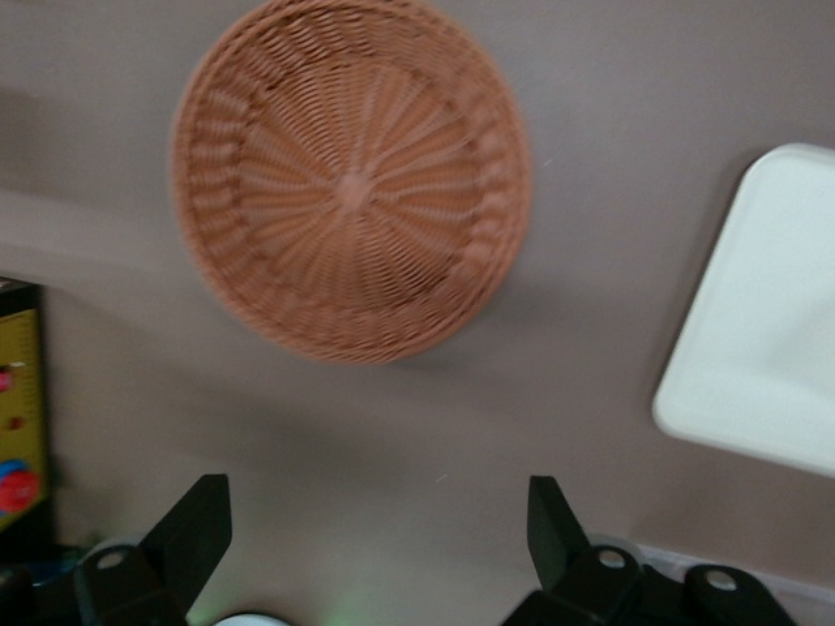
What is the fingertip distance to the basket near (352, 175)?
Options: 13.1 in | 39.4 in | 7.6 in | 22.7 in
13.1 in
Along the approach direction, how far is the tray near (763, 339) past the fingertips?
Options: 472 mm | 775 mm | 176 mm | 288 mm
288 mm
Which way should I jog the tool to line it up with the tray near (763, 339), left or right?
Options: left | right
right
